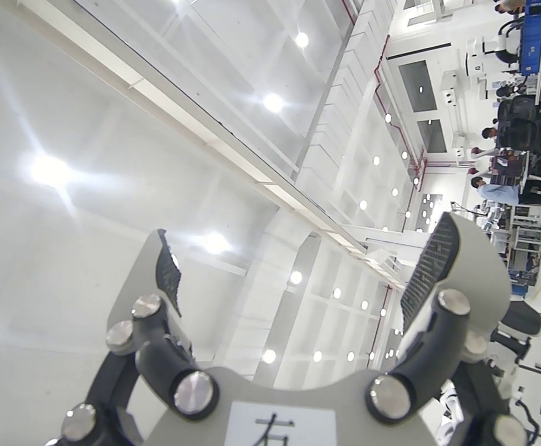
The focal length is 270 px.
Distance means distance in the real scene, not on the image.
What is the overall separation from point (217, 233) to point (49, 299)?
6.608 feet

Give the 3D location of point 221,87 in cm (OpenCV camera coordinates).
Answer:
(-68.2, -188.1, 355.4)

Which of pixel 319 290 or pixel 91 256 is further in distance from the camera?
pixel 319 290

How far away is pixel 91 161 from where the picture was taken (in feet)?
8.428

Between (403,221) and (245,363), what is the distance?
5523 mm

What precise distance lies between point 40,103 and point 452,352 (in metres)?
3.213

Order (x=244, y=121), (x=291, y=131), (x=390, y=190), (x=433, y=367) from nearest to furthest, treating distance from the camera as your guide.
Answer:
(x=433, y=367) → (x=244, y=121) → (x=291, y=131) → (x=390, y=190)

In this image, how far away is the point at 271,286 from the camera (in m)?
4.346

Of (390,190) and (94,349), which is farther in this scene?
(390,190)

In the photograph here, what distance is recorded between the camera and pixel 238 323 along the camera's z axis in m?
3.991

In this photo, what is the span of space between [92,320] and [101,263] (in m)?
0.607

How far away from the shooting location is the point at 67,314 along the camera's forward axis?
8.412ft

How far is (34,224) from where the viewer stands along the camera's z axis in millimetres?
2337

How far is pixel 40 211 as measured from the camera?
235.5 cm

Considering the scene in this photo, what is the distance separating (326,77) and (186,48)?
290.8 cm

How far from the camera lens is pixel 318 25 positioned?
4733 mm

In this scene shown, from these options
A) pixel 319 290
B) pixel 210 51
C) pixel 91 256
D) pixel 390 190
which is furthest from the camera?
pixel 390 190

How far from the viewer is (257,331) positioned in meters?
4.268

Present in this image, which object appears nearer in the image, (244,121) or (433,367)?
(433,367)

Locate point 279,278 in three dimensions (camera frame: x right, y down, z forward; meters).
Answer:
(0.134, 0.862, 4.439)

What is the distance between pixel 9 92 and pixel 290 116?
3.728 m

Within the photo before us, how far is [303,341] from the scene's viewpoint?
208.78 inches

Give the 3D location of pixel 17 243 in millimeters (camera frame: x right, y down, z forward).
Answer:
(-2240, 178, 2275)
